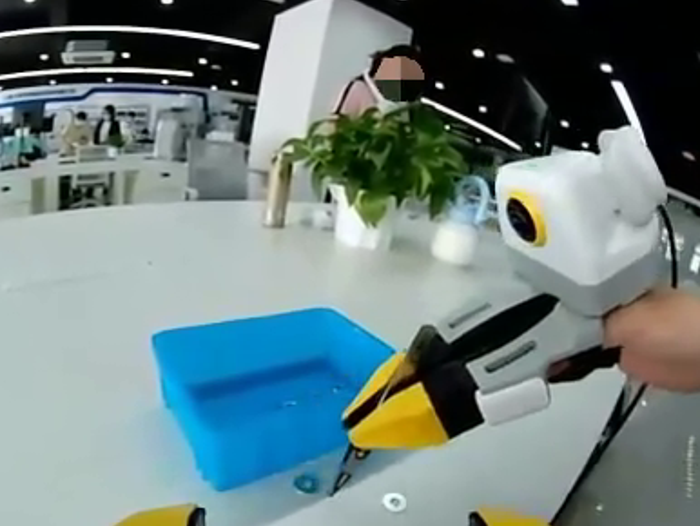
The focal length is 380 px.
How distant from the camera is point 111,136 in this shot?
4.129 meters

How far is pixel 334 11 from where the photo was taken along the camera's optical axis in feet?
8.676

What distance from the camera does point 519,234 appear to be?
17.0 centimetres

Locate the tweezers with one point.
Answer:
[347, 470]

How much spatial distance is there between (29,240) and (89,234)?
0.453 ft

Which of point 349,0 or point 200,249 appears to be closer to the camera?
point 200,249

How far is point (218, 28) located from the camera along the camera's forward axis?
3.681 m

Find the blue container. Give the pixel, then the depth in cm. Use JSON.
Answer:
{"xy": [267, 389], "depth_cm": 29.3}

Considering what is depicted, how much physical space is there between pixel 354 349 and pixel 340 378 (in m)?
0.032

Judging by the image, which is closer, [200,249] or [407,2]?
[200,249]

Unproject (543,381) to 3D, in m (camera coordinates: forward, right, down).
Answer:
(0.141, 0.082, 0.047)

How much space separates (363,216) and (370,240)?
0.079m

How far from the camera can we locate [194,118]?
4.833 m

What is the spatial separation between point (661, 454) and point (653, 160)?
1.096 ft

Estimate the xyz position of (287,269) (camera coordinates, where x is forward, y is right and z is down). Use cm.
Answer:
(60.7, -10.0, 0.9)

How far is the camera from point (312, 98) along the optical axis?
2.822 metres

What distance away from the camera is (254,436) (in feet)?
0.614

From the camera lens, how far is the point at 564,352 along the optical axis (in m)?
0.143
